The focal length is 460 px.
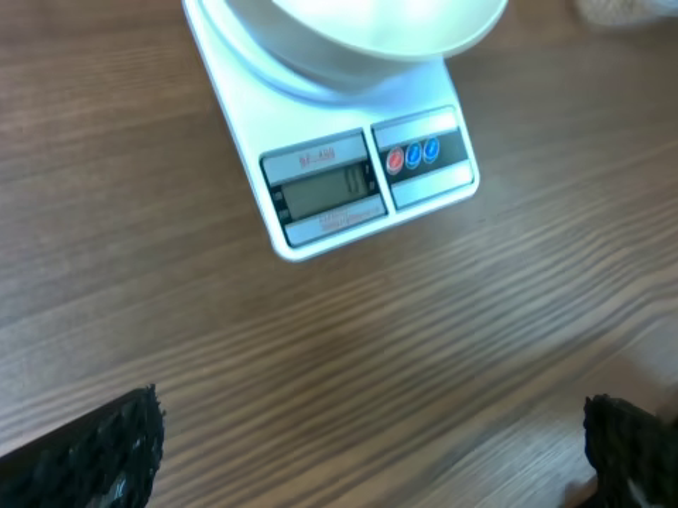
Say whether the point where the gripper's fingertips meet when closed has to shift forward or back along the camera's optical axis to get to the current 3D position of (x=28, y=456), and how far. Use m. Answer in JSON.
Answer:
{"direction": "back", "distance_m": 0.027}

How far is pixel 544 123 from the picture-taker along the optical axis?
1.183 ft

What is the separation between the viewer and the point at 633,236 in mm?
381

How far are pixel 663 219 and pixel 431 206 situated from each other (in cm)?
26.0

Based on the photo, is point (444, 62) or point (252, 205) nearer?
point (252, 205)

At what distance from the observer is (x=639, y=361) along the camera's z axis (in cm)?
36.6

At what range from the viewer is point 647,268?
0.38 m

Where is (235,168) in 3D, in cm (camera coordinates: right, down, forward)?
(-6.0, -5.0, 27.6)

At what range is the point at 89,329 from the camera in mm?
243

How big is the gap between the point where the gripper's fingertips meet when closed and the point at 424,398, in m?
0.22

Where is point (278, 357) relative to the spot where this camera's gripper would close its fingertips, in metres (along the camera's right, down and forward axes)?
(-0.043, 0.026, 0.176)

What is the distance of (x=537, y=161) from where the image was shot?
353 mm

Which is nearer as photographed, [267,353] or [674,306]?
[267,353]

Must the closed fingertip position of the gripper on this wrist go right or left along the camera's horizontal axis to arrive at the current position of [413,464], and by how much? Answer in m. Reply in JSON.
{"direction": "right", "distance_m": 0.039}

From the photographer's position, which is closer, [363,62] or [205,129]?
[363,62]

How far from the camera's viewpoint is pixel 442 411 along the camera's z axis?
30.1 centimetres

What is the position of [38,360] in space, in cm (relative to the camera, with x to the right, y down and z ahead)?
(-14.4, 5.2, 23.5)

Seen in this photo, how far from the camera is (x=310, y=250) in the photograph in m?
0.27

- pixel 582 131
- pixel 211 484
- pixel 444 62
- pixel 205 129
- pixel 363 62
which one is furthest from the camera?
pixel 582 131

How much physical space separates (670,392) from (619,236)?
0.15m

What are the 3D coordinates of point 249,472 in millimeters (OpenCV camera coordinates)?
(-49, 121, 259)

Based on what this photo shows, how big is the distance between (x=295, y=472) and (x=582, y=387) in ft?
0.76

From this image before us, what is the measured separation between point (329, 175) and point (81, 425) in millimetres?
212

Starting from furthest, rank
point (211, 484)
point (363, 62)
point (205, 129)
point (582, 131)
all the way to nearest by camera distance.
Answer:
1. point (582, 131)
2. point (205, 129)
3. point (211, 484)
4. point (363, 62)

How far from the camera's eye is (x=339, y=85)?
24.8cm

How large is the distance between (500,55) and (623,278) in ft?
0.70

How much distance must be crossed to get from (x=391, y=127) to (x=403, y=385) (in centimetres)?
16.6
